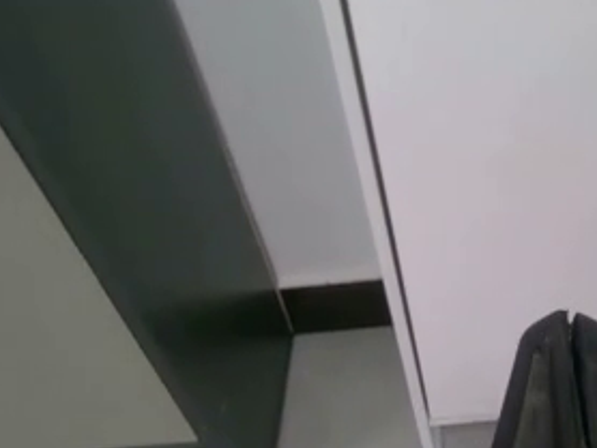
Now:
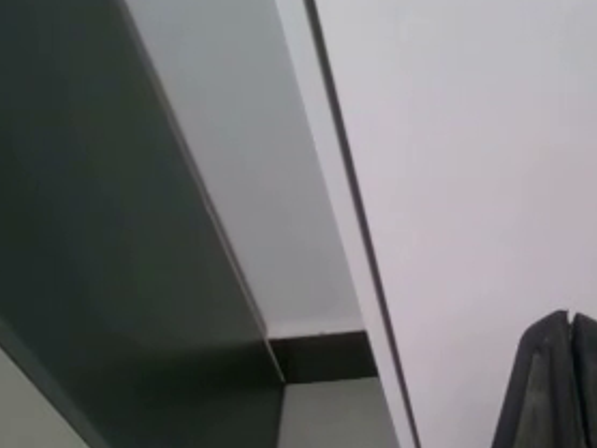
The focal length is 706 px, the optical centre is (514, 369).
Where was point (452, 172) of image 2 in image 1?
[434, 80]
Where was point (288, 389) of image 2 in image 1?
[296, 338]
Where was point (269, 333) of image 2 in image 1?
[280, 283]
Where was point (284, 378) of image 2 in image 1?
[292, 328]
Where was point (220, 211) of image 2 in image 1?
[237, 167]
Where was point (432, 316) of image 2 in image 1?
[422, 213]
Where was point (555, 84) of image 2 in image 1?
[512, 3]
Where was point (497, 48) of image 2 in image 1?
out of view
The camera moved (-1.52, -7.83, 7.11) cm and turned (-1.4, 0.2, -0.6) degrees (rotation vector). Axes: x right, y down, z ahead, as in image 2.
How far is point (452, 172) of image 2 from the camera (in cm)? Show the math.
Same point in image 1: (434, 80)
Lens distortion: small
Corrected for the turn = (434, 80) rotated by (1.4, -0.2, 0.6) degrees = (434, 59)
Shift in y = 59 - 172 = -113 px
Pixels from centre = 59 - 369 = -310 px
Depth = (focal length * move down - pixels from centre * move ahead) / shift = (706 * (-7.83) - (-310) * 7.11) / (-113) = (-5527.98 - (-2204.1)) / (-113) = -3323.88 / (-113) = 29.4 cm
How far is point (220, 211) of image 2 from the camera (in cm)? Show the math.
Same point in image 1: (237, 167)
Lens distortion: small
Corrected for the turn = (237, 167) rotated by (1.4, -0.2, 0.6) degrees = (234, 145)
Shift in y = 145 - 211 = -66 px
Pixels from centre = 145 - 369 = -224 px
Depth = (focal length * move down - pixels from centre * move ahead) / shift = (706 * (-7.83) - (-224) * 7.11) / (-66) = (-5527.98 - (-1592.64)) / (-66) = -3935.34 / (-66) = 59.6 cm
